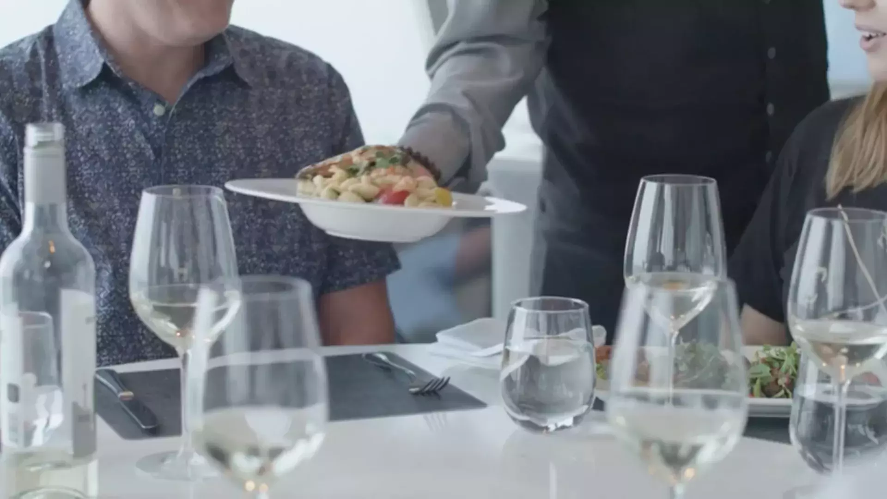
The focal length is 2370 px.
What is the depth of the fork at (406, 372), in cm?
215.7
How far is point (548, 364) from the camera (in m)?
1.976
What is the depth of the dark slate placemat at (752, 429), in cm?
208.0
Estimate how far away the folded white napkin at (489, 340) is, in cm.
230.3
